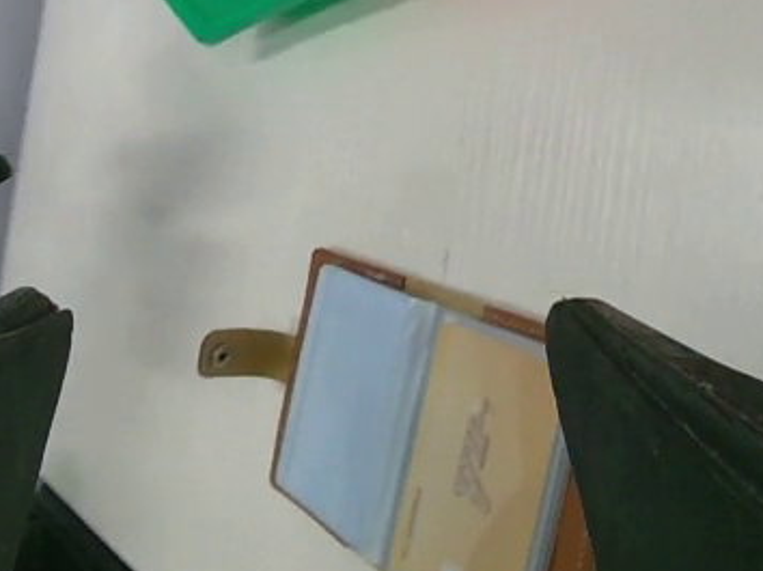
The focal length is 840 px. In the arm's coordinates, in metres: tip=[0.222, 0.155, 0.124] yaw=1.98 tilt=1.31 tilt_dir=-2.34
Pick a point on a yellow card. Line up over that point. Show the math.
Yellow card: at (486, 432)
Going straight down, the gripper lands at: (702, 342)
Gap right in the picture ≈ -0.069 m
Gap up in the picture ≈ -0.024 m
Picture right, in the arm's axes = (cos(yaw), sin(yaw)) = (cos(1.98), sin(1.98)) = (-0.398, 0.917)
Picture up, in the arm's axes = (-sin(yaw), cos(yaw)) = (-0.917, -0.398)
Move = gap right · picture right + gap up · picture up = -0.069 · (-0.398, 0.917) + (-0.024) · (-0.917, -0.398) = (0.049, -0.054) m
Goal = tip + move = (0.222, 0.155) + (0.049, -0.054) = (0.271, 0.101) m
Length of the move = √(0.049² + (-0.054)²) = 0.073 m
Lined up before moving (within 0.02 m)? 0.073 ≥ 0.02, so no
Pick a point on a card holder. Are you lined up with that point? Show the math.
Card holder: at (419, 449)
Going straight down, the gripper lands at: (702, 342)
Gap right in the picture ≈ -0.098 m
Gap up in the picture ≈ -0.030 m
Picture right, in the arm's axes = (cos(yaw), sin(yaw)) = (cos(1.98), sin(1.98)) = (-0.398, 0.917)
Picture up, in the arm's axes = (-sin(yaw), cos(yaw)) = (-0.917, -0.398)
Move = gap right · picture right + gap up · picture up = -0.098 · (-0.398, 0.917) + (-0.030) · (-0.917, -0.398) = (0.067, -0.078) m
Goal = tip + move = (0.222, 0.155) + (0.067, -0.078) = (0.289, 0.077) m
Length of the move = √(0.067² + (-0.078)²) = 0.103 m
Lined up (within 0.02 m)? 0.103 ≥ 0.02, so no
